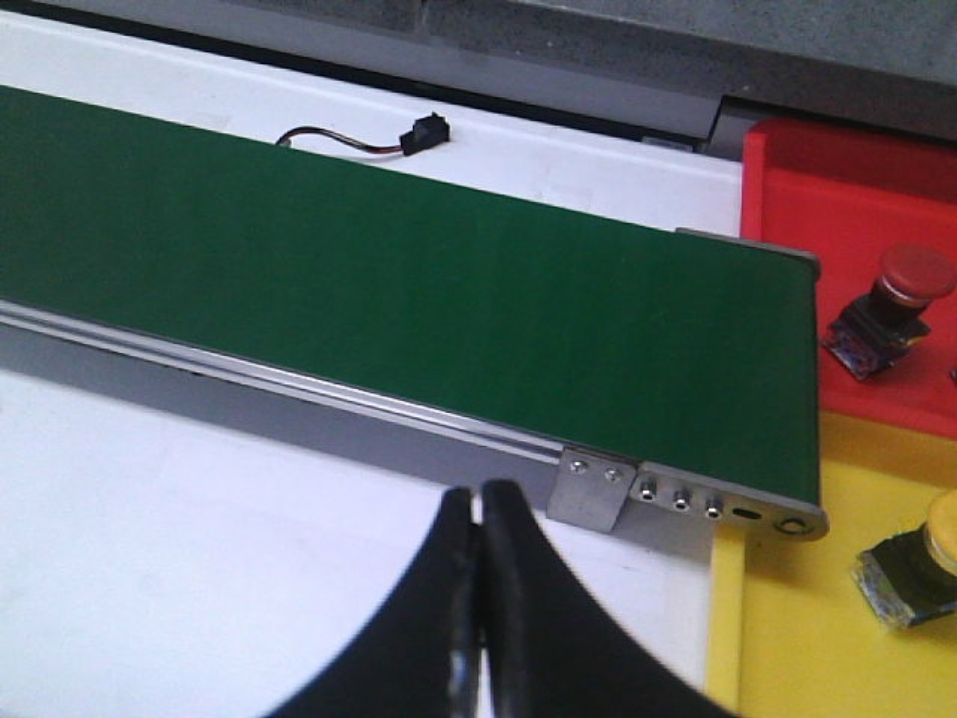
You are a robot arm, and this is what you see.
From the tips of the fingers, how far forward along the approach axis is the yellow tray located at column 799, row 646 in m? 0.166 meters
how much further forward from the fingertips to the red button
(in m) 0.264 meters
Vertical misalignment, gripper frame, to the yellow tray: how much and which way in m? down by 0.177 meters
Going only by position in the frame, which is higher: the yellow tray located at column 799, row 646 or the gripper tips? the gripper tips
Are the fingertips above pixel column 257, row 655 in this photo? yes
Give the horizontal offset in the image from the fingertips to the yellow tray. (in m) right by 0.146 meters
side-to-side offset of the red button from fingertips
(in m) right by 0.224 meters
